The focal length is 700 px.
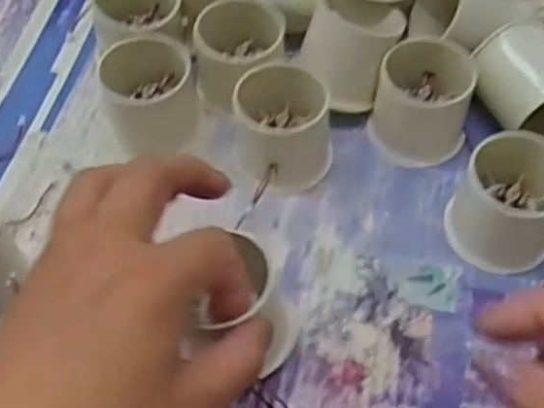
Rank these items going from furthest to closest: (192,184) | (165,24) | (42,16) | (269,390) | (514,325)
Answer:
(42,16), (165,24), (269,390), (192,184), (514,325)

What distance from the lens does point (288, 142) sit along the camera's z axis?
0.374 meters

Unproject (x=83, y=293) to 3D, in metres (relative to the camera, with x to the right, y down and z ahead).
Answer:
(-0.064, 0.030, 0.239)

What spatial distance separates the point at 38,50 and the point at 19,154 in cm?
8.6

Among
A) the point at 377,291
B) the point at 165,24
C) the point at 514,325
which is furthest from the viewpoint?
the point at 165,24

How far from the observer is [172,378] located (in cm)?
24.4

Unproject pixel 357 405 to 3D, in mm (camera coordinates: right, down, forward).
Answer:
(39, 93, 325)

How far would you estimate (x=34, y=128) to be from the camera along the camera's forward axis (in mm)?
423

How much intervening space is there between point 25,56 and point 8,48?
1.5 cm

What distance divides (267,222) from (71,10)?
0.706ft

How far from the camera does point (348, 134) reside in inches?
16.50

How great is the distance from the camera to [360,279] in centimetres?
36.3

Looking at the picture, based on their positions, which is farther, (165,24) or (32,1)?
(32,1)

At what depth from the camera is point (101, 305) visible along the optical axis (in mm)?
234

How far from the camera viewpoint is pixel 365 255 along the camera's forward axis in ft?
1.220

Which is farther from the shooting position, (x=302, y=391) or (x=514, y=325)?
(x=302, y=391)

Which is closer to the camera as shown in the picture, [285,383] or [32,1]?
[285,383]

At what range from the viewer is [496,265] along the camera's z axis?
36.3 centimetres

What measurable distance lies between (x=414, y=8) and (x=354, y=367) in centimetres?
22.5

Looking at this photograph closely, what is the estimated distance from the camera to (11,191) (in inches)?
15.77

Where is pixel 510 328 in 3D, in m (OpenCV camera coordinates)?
(0.078, 0.041, 0.228)

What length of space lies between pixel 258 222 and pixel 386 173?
0.266ft
